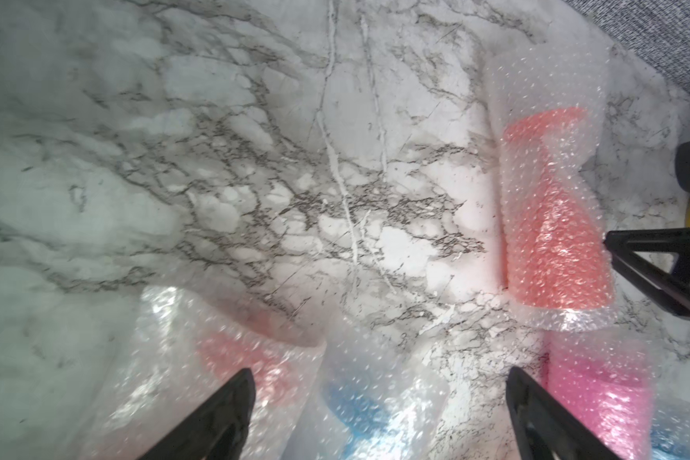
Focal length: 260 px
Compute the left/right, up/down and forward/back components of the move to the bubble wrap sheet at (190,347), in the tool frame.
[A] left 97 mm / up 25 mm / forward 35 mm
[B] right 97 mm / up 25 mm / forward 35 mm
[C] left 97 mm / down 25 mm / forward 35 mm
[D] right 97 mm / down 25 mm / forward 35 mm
[C] left 97 mm / down 25 mm / forward 35 mm
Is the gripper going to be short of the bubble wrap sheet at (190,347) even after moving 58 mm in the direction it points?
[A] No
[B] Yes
[A] No
